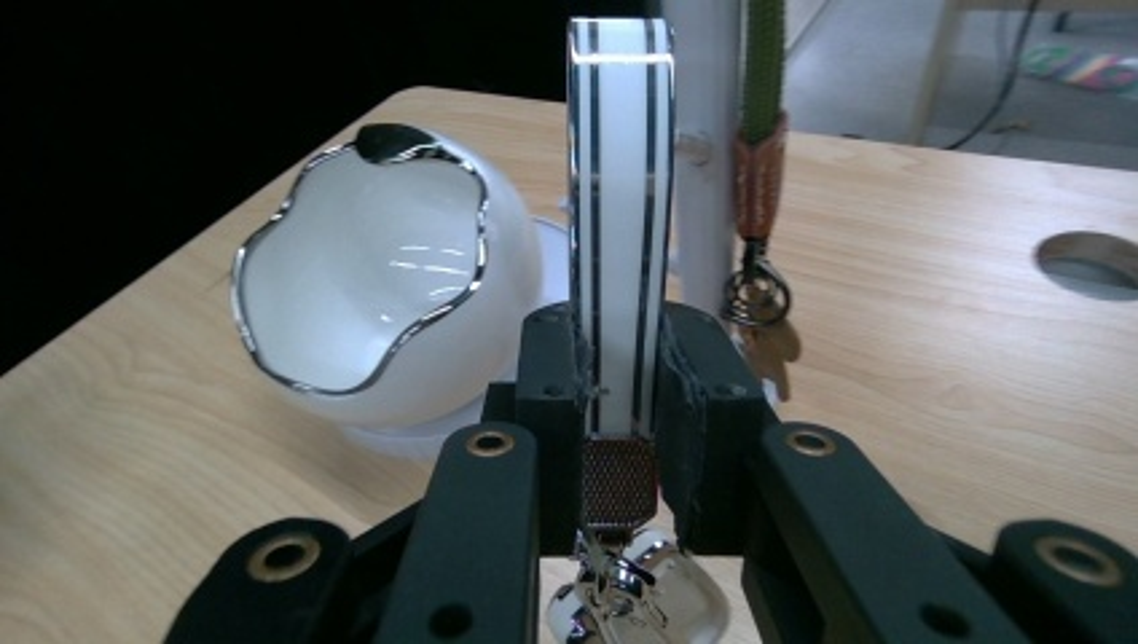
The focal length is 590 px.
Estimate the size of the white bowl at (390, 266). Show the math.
Real size ≈ 12.2 cm
Opposite edges: (295, 404), (489, 164)
Apparent size = √((489 − 295)² + (404 − 164)²) = 309 px
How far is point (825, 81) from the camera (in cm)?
172.7
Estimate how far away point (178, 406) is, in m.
0.327
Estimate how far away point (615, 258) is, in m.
0.088
